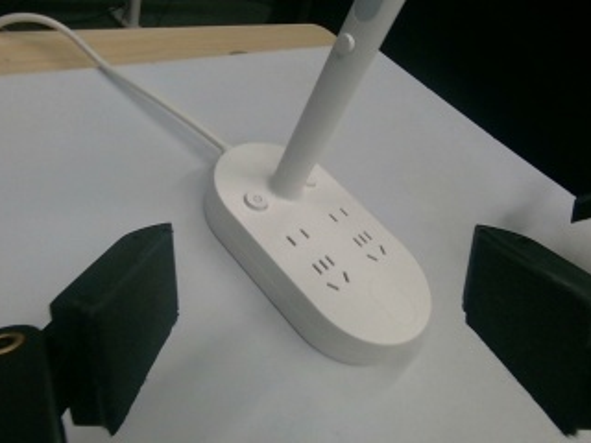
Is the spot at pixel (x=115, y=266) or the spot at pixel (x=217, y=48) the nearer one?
the spot at pixel (x=115, y=266)
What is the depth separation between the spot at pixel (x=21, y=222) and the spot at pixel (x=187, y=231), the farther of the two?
about 0.041 metres
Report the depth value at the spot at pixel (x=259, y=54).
about 0.475 metres
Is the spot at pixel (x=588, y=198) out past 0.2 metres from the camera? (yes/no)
yes
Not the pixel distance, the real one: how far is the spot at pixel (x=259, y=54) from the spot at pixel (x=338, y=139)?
about 0.156 metres
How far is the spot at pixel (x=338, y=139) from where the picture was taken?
about 0.415 metres
